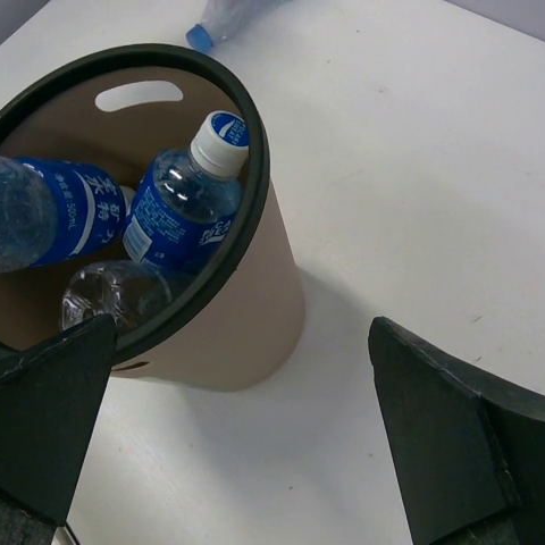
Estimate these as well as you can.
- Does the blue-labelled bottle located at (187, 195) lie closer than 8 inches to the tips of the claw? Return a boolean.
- true
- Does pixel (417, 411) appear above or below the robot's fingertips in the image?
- below
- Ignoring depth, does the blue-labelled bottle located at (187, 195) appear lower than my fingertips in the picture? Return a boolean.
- false
